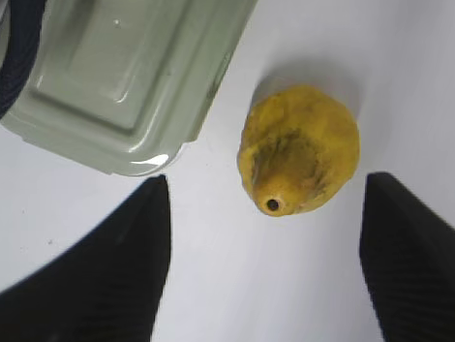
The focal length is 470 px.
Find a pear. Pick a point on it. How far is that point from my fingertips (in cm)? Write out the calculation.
Where the fingertips would meet: pixel (265, 204), depth ≈ 12.1 cm
Pear: pixel (299, 149), depth ≈ 23.2 cm
Ahead = object depth − fingertip depth = 23.2 − 12.1 = 11.1 cm
Right of the fingertips ≈ 1.5 cm
Down from the fingertips ≈ -0.3 cm
Straight-line distance = √(ahead² + right² + down²) = √(11.1² + 1.5² + (-0.3)²) = 11.2 cm
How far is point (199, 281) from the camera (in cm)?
31.3
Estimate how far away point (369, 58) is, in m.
0.292
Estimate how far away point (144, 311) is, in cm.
9.8
